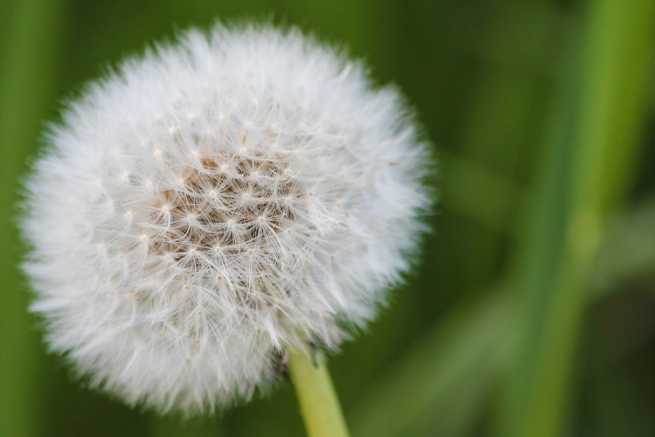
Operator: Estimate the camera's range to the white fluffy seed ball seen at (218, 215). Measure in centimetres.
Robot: 7.8 cm
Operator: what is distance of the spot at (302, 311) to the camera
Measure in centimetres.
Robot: 7.9 cm
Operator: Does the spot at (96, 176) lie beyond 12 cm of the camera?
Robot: no
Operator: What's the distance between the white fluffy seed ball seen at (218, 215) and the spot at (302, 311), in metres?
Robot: 0.013 m
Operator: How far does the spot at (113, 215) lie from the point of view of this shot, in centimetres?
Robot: 8.0 cm
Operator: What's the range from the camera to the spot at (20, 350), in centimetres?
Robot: 10.0 cm
